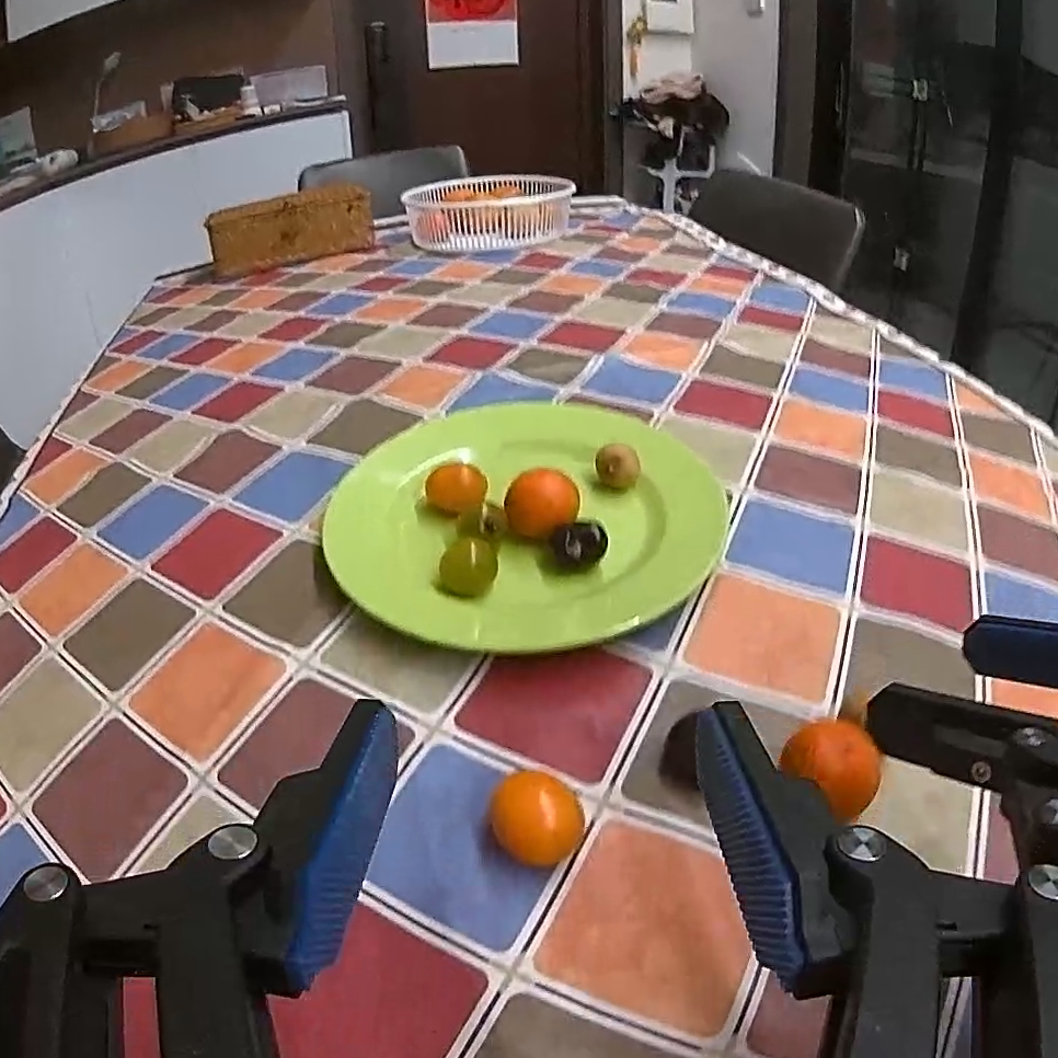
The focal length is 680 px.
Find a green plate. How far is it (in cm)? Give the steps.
Pixel: (387, 543)
Edge pixels: (323, 528), (725, 528)
Apparent span = 725 - 323 = 402 px
Actual span ~ 20.9 cm
Depth = focal length * actual span / apparent span = 680 * 20.9 / 402 = 35.4 cm
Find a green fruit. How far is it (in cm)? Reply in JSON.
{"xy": [472, 563], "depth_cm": 31.4}
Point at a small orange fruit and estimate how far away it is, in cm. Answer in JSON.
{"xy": [539, 815], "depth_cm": 21.1}
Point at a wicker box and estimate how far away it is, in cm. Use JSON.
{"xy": [308, 221], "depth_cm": 85.9}
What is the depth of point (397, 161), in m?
1.188
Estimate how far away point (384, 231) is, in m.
1.011
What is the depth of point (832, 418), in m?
0.468
